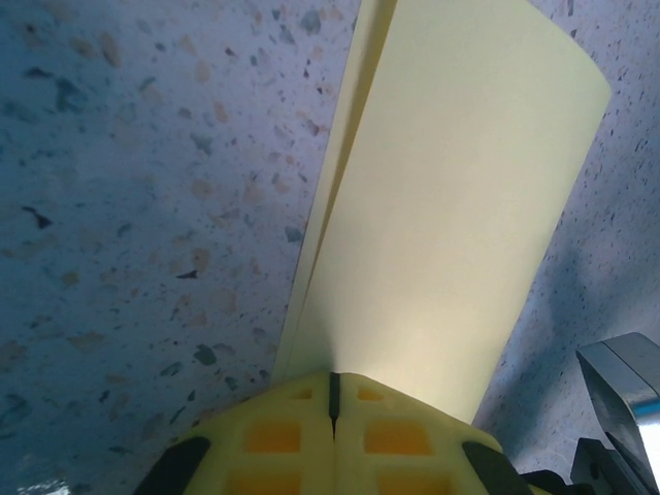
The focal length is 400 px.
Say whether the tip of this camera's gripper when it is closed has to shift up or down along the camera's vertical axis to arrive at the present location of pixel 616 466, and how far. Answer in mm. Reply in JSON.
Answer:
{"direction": "down", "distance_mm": 58}

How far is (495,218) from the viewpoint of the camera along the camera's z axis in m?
0.116

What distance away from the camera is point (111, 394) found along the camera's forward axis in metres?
0.063

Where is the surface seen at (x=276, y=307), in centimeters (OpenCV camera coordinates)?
(-1.0, 1.2, 7.7)

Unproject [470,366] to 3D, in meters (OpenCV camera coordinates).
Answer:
(0.049, 0.041, 0.138)

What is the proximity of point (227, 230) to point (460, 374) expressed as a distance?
104 millimetres

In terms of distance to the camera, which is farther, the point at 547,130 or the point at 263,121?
the point at 547,130

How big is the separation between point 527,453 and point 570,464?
132mm

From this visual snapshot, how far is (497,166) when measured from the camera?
0.108 m

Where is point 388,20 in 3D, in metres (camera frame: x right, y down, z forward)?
(0.010, -0.041, 0.071)

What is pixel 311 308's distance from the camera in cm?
8.3

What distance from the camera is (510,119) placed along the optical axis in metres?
0.104

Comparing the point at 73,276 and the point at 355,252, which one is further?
the point at 355,252

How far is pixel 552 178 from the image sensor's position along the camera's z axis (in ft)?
0.429

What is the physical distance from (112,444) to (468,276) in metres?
0.095

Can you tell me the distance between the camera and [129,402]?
0.065 metres

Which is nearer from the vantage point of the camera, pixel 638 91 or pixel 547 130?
pixel 547 130

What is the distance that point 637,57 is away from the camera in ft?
0.466

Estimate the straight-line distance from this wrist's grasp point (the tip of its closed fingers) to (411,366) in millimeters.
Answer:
31

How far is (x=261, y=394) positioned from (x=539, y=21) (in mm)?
110

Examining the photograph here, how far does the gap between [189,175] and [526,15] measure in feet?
0.290

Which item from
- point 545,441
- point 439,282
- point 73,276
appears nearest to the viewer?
point 73,276

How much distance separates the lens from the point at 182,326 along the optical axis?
0.066 meters

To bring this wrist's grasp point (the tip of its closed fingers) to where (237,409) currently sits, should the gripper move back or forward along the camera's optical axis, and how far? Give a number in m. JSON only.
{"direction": "back", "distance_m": 0.022}

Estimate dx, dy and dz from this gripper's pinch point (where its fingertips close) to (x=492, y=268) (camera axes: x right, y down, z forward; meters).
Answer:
(0.049, -0.027, 0.031)

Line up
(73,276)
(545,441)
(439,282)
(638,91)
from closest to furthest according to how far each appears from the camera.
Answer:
1. (73,276)
2. (439,282)
3. (638,91)
4. (545,441)

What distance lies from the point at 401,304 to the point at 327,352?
0.077ft
